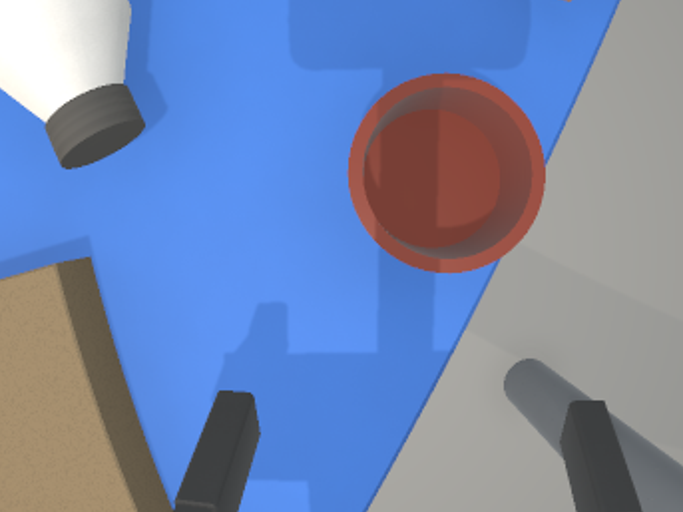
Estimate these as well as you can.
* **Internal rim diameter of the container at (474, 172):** 5.0 cm
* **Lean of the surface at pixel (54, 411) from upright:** 90 deg
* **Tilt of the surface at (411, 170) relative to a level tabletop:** 0 deg
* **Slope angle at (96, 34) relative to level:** 57 deg
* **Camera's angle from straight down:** 4 deg
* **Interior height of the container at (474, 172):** 3.1 cm
